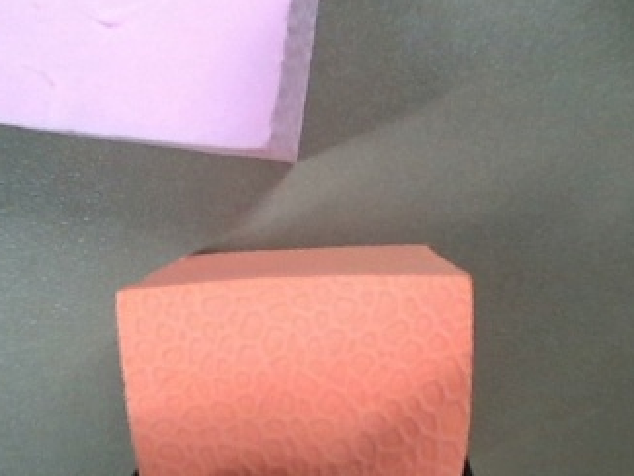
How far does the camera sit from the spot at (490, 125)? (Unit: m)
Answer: Roughly 0.185 meters.
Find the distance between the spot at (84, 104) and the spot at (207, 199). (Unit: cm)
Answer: About 6.4 centimeters.
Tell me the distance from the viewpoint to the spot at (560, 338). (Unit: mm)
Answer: Approximately 189 millimeters.
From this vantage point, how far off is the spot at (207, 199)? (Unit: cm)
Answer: 18.8 centimeters from the camera.
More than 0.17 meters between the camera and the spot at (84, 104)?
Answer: no
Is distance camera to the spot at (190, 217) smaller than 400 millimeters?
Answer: yes
